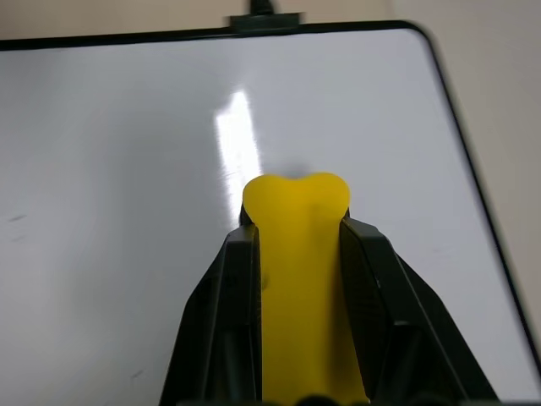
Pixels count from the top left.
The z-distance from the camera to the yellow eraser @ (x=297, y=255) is 9.1 centimetres.
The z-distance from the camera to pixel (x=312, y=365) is 8.3 centimetres.
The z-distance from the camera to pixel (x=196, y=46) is 13.3 centimetres.
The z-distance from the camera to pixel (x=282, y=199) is 9.7 centimetres.
